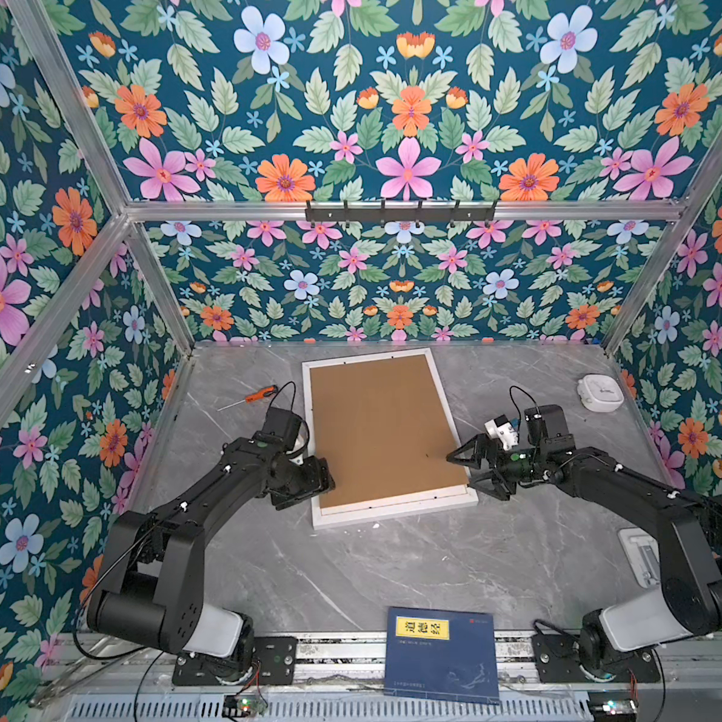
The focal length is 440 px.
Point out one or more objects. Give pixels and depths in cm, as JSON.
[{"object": "white round device", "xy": [598, 393], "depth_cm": 107.4}, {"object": "blue booklet", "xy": [447, 655], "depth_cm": 75.0}, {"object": "orange handled screwdriver", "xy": [270, 390], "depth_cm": 109.4}]
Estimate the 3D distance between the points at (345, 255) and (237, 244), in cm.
24.9
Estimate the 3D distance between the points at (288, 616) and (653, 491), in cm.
63.1
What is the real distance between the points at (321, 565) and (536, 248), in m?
0.84
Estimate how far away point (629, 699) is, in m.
0.71
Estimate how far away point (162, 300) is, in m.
1.11
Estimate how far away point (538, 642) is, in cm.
76.6
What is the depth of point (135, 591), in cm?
45.1
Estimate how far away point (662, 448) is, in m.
1.06
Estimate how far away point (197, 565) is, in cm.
45.6
